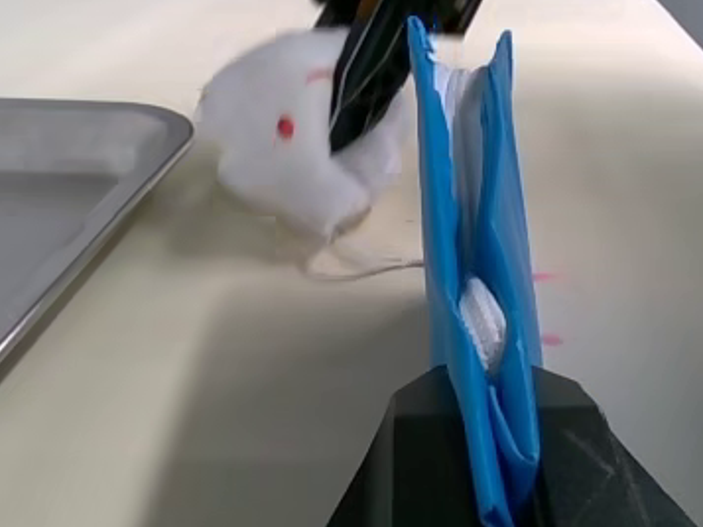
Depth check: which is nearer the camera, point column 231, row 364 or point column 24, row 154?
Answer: point column 231, row 364
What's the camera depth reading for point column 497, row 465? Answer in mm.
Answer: 66
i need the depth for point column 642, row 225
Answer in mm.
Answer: 282
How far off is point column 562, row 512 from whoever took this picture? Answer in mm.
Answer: 62
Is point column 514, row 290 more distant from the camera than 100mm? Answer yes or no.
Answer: No.
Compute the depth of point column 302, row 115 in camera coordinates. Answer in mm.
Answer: 253
